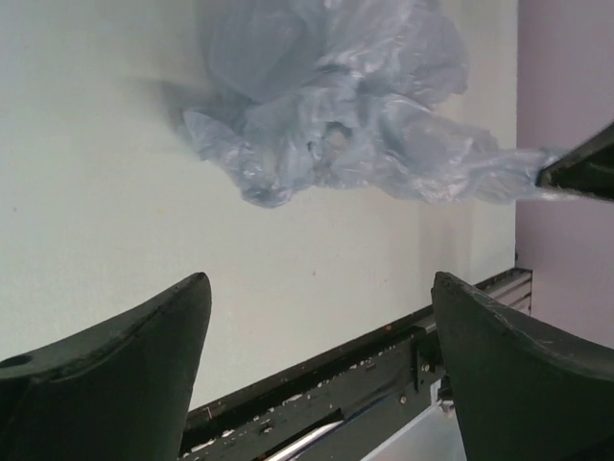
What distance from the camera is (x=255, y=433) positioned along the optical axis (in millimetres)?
385

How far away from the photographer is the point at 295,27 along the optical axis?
0.878ft

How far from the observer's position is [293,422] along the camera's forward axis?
413 millimetres

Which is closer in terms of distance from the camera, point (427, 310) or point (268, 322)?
point (268, 322)

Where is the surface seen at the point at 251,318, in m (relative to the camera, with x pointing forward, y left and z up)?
(0.375, 0.049, -0.079)

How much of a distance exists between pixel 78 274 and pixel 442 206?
0.457 meters

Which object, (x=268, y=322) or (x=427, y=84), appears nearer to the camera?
(x=427, y=84)

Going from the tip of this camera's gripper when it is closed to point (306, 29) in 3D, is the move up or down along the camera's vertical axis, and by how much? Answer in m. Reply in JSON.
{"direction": "up", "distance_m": 0.146}

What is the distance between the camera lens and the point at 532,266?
2.643 ft

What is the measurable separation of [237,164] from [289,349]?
0.633 feet

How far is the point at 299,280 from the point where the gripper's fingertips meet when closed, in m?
0.263

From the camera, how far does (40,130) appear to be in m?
0.261

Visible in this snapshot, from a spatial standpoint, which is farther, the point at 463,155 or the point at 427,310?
the point at 427,310

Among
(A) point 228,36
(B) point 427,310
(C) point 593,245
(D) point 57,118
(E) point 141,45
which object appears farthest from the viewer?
(C) point 593,245

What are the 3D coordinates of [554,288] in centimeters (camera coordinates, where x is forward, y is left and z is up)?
(77.8, -48.4, -11.3)

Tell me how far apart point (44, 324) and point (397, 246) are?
1.229 feet

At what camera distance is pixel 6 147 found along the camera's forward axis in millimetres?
251

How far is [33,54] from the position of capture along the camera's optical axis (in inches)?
10.08

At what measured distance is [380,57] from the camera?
0.847ft

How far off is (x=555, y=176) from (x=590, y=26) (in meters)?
0.588

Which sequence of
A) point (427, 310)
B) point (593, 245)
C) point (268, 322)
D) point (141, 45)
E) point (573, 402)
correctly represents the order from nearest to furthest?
point (573, 402)
point (141, 45)
point (268, 322)
point (427, 310)
point (593, 245)

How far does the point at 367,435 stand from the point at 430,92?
0.402 metres

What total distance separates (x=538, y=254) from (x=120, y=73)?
79.0 centimetres

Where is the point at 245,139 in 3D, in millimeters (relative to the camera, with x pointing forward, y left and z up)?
(305, 45, 66)

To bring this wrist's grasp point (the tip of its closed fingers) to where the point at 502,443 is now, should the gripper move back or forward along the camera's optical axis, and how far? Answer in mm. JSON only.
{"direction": "back", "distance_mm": 60}

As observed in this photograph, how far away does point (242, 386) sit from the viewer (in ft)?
1.227

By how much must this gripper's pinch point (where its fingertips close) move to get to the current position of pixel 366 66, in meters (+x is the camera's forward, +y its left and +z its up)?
(0.108, -0.032, 0.121)
